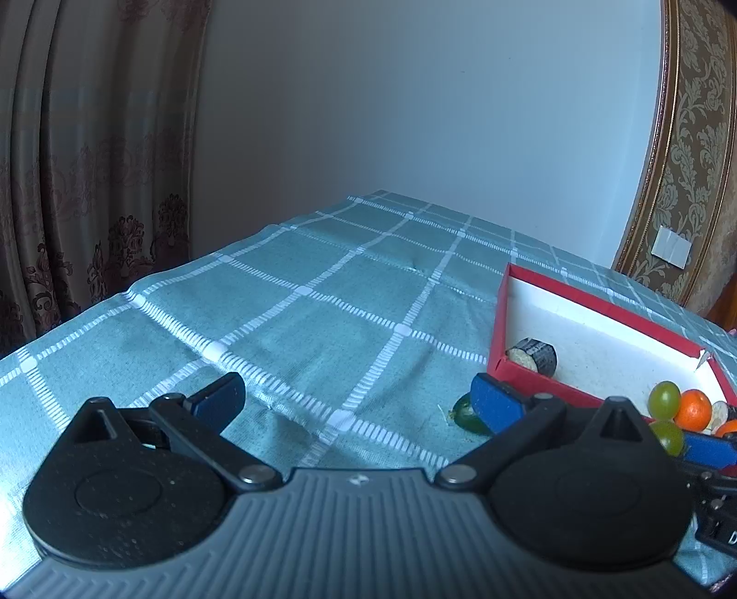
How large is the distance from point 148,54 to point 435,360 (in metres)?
0.878

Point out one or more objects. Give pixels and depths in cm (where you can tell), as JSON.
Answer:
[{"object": "box", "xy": [507, 332]}, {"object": "teal checked tablecloth", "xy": [300, 300], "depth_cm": 27.3}]

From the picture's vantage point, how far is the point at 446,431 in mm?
179

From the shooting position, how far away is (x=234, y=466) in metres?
0.063

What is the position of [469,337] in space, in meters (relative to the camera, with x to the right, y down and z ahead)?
(0.091, 0.037, 0.270)

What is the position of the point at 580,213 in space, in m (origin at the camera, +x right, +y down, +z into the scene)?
(0.599, -0.212, 0.766)

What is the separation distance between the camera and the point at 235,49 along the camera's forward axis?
0.712 metres

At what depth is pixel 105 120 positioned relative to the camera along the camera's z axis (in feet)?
1.774

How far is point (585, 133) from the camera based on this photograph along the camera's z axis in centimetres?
67.2

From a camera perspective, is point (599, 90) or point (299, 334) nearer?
point (299, 334)

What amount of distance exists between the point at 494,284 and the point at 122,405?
1.220 feet

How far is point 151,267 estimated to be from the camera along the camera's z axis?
81.8 cm

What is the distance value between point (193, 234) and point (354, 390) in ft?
3.133

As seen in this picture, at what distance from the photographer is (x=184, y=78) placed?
0.709 m

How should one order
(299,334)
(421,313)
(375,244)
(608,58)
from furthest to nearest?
(608,58) → (375,244) → (421,313) → (299,334)

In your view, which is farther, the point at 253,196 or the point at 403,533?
the point at 253,196

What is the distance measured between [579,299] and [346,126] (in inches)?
27.21

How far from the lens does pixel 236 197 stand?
90.7cm
